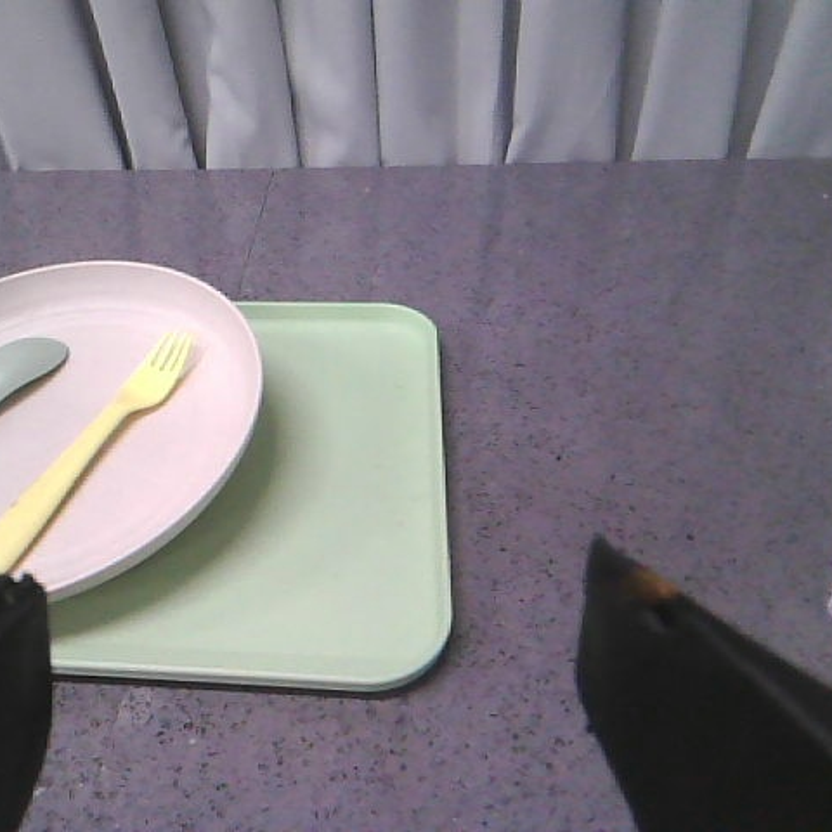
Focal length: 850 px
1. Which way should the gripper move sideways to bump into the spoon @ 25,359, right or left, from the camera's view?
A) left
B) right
A)
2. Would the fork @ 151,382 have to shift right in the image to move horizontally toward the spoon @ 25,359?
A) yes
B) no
B)
